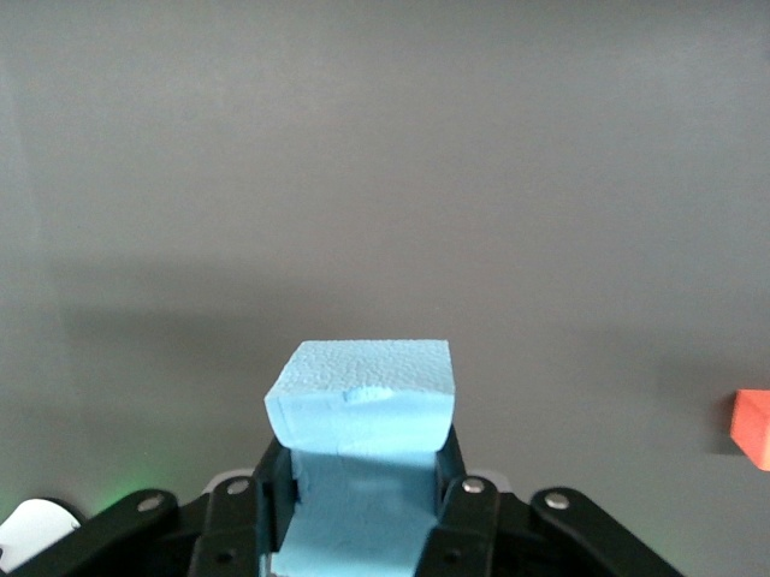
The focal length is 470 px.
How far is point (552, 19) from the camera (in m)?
0.454
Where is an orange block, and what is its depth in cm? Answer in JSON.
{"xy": [750, 432], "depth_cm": 49.7}
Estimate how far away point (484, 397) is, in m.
0.575
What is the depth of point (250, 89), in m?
0.524
